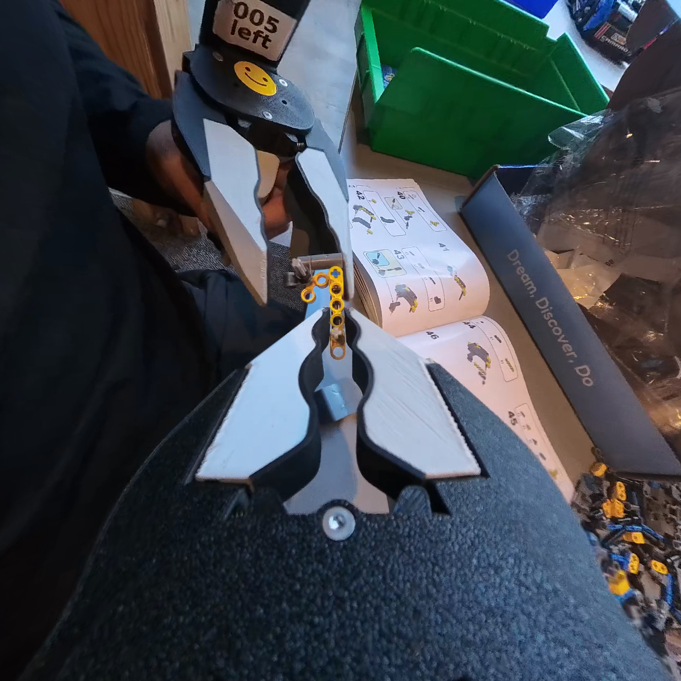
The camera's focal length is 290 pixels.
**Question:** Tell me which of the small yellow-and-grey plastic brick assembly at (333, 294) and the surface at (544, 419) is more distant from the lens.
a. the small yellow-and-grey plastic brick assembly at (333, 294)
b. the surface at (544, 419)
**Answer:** b

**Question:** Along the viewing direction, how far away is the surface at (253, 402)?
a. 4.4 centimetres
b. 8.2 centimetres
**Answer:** b

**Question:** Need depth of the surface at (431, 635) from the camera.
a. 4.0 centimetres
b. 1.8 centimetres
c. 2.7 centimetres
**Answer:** a

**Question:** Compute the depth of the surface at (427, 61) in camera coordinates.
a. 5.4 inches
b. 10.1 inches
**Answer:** b

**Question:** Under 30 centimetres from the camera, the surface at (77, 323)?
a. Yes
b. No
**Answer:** a

